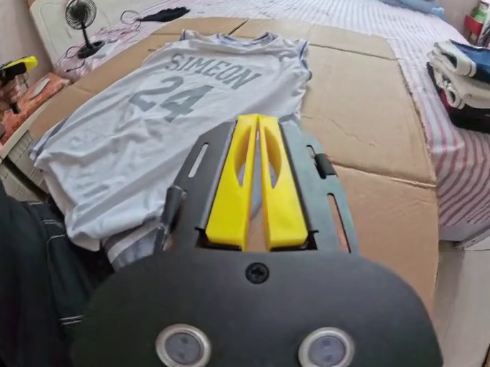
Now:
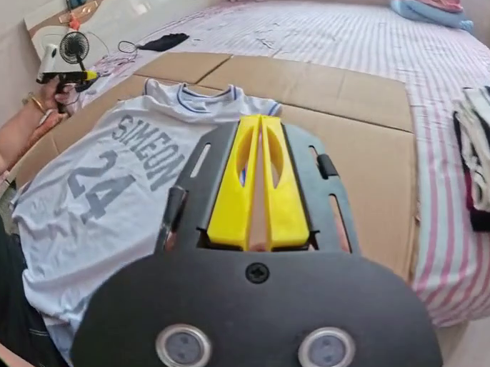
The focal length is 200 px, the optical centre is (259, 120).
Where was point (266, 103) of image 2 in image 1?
[297, 45]
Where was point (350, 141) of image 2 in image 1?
[362, 67]
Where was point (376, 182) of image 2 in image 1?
[386, 87]
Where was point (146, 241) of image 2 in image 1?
hidden
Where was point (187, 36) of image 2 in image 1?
[188, 10]
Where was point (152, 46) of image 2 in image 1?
[153, 18]
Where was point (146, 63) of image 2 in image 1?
[156, 29]
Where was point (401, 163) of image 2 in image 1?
[398, 80]
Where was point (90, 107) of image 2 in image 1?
[109, 62]
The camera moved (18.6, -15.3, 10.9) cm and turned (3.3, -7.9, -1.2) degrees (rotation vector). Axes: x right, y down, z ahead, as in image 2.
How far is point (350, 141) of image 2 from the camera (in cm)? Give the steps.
Match in image 1: (362, 67)
Lens distortion: too large to triangulate
Depth by eye ≈ 36.7 cm
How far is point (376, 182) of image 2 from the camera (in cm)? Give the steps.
Match in image 1: (386, 87)
Lens distortion: too large to triangulate
Depth by eye ≈ 28.8 cm
